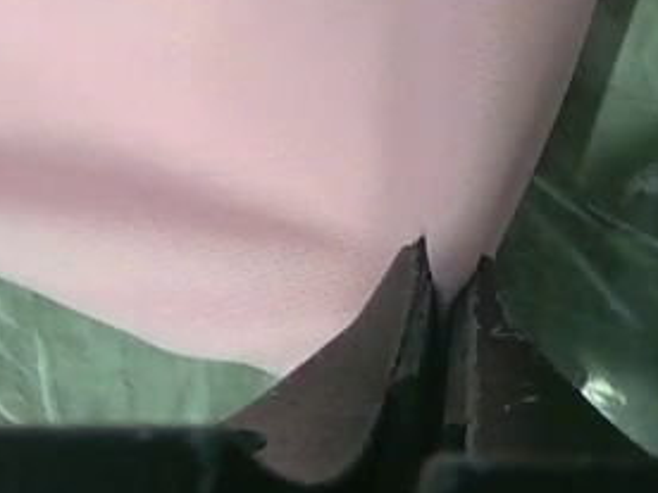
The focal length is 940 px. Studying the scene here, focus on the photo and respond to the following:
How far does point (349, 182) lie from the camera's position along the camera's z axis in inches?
6.31

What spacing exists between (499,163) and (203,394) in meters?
0.088

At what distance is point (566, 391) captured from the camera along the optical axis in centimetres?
8.9

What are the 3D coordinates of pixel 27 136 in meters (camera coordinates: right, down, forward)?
(-0.060, -0.023, 0.201)

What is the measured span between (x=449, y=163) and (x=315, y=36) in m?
0.032

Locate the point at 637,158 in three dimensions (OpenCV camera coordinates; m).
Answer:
(0.046, -0.013, 0.134)

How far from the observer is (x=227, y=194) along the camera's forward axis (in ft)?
0.576

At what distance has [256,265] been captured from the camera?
0.568 ft

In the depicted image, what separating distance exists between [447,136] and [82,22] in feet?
0.260

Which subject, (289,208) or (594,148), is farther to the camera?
(289,208)

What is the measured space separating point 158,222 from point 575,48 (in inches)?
3.45

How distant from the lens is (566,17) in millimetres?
132

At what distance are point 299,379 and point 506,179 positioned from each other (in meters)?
0.061

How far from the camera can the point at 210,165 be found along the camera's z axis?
0.176 metres

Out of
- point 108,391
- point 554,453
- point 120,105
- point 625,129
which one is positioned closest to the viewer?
point 554,453

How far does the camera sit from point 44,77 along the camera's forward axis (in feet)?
0.634

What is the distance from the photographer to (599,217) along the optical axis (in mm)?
141

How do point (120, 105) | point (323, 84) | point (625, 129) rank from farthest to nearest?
point (120, 105)
point (323, 84)
point (625, 129)

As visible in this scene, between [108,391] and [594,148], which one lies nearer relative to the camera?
[594,148]

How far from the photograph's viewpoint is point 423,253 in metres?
0.143

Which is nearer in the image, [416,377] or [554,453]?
[554,453]

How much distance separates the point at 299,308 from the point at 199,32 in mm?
52

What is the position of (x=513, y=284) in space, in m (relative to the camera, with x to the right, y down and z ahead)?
(0.030, 0.006, 0.152)
